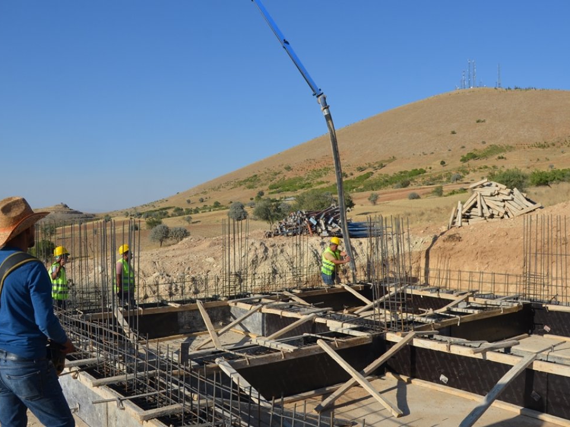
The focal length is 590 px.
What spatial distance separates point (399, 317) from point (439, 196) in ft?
65.7

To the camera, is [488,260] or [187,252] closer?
[488,260]

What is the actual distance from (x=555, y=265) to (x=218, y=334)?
725 centimetres

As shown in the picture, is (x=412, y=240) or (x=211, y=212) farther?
(x=211, y=212)

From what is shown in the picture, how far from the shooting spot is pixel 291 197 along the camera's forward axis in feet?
125

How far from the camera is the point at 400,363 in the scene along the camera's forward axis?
6751 mm

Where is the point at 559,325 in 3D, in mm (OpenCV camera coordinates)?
(4031, 1643, 8581)

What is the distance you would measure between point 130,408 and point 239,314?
16.7 feet

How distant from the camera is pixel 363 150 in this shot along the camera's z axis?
62.0 metres

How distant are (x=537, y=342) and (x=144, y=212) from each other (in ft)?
134

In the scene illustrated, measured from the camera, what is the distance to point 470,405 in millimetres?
5819

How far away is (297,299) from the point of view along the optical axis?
9.12 meters

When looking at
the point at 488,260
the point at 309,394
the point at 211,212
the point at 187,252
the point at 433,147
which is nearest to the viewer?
the point at 309,394

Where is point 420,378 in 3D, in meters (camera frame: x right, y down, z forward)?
(1.51, 1.85, 6.56)

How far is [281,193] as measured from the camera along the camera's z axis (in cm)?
4631

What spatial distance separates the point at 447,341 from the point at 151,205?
6406 cm

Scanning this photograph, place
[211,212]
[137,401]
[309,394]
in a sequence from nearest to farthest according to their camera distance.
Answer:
1. [137,401]
2. [309,394]
3. [211,212]

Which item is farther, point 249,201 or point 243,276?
point 249,201

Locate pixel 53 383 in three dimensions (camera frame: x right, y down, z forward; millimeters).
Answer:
(-1200, 882, 3045)

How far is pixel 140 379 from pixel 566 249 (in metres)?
9.52

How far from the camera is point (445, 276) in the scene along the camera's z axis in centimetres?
1249

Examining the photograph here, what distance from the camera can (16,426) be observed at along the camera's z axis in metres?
3.10

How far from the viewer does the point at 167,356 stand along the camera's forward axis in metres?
4.47
